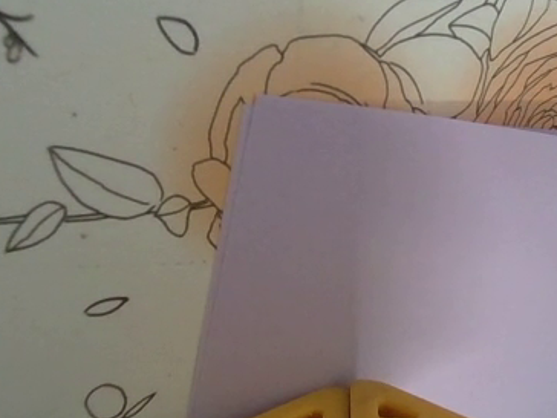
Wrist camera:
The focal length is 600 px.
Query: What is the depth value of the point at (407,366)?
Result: ~0.095 metres
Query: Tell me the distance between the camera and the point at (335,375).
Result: ~0.089 metres
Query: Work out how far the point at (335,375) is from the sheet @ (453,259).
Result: ~0.024 metres
